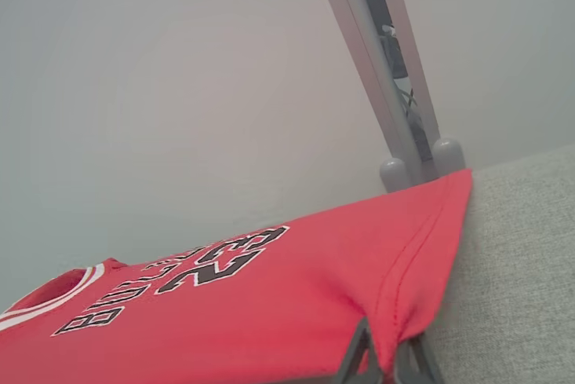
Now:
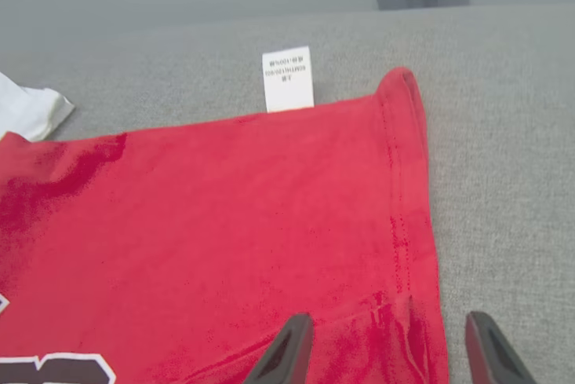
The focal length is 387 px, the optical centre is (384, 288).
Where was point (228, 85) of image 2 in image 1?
hidden
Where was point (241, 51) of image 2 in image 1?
hidden
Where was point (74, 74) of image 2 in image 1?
hidden
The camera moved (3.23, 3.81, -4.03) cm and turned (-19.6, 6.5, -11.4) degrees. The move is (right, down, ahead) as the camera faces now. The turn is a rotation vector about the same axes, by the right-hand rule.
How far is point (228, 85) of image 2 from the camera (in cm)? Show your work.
In image 1: hidden, so can't triangulate
Depth by eye ≈ 24.6 cm
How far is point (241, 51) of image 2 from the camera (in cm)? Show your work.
In image 1: hidden, so can't triangulate
Depth by eye ≈ 26.4 cm
